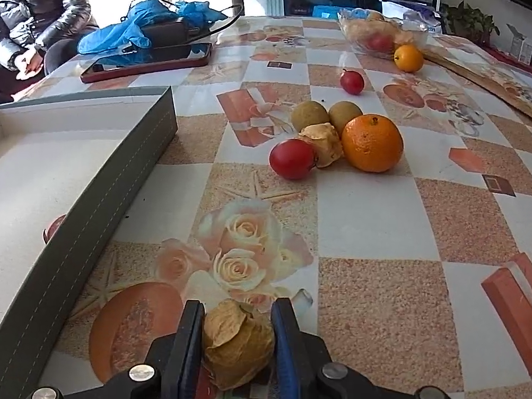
Q1. If the red fruit at x=292, y=158 were in the middle of the frame, which direction, left or right, would the camera turn to put the phone there instead?
A1. left

Q2. Which direction, left or right as seen in the image, should the phone be nudged to get it closer to the red fruit at x=292, y=158?
A2. right

Q3. In a depth image where larger numbers mean farther from the camera, which would have the smaller value, the phone or the mandarin at x=372, y=141?
A3. the mandarin

Q4. Would a depth camera at this viewpoint give the mandarin at x=372, y=141 a greater depth reading than the phone?
A4. no

